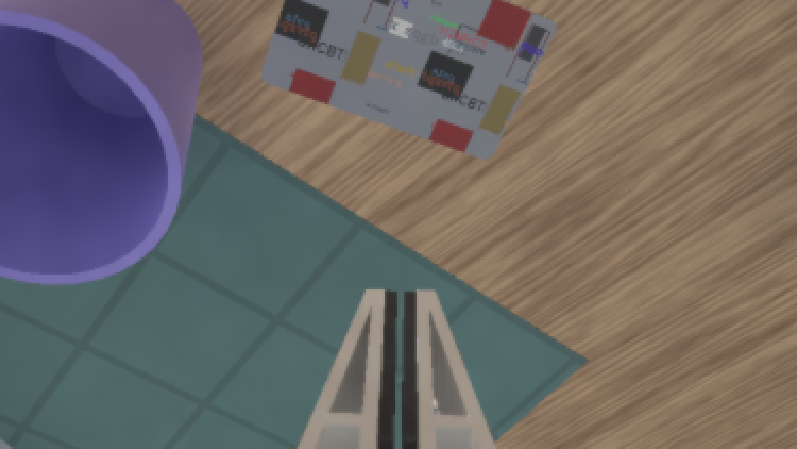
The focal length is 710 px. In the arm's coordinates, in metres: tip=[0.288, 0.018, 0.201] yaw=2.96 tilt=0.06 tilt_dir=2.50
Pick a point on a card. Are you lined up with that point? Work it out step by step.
Card: pixel (402, 45)
Going straight down, the gripper lands at: (381, 52)
Gap right in the image ≈ 0.008 m
Gap up in the image ≈ 0.002 m
Image right, in the arm's axes = (cos(yaw), sin(yaw)) = (cos(2.96), sin(2.96)) = (-0.984, 0.181)
Image up, in the arm's axes = (-sin(yaw), cos(yaw)) = (-0.181, -0.984)
Move = gap right · image right + gap up · image up = 0.008 · (-0.984, 0.181) + 0.002 · (-0.181, -0.984) = (-0.008, -0.001) m
Target = tip + move = (0.288, 0.018) + (-0.008, -0.001) = (0.280, 0.017) m
Distance to move = √((-0.008)² + (-0.001)²) = 0.008 m
Lined up (within 0.02 m)? 0.008 < 0.02, so yes
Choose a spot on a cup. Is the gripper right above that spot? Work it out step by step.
Cup: pixel (39, 128)
Going straight down, the gripper lands at: (381, 52)
Gap right in the image ≈ -0.103 m
Gap up in the image ≈ -0.014 m
Image right, in the arm's axes = (cos(yaw), sin(yaw)) = (cos(2.96), sin(2.96)) = (-0.984, 0.181)
Image up, in the arm's axes = (-sin(yaw), cos(yaw)) = (-0.181, -0.984)
Move = gap right · image right + gap up · image up = -0.103 · (-0.984, 0.181) + (-0.014) · (-0.181, -0.984) = (0.104, -0.005) m
Target = tip + move = (0.288, 0.018) + (0.104, -0.005) = (0.392, 0.013) m
Distance to move = √(0.104² + (-0.005)²) = 0.104 m
Lined up (within 0.02 m)? 0.104 ≥ 0.02, so no
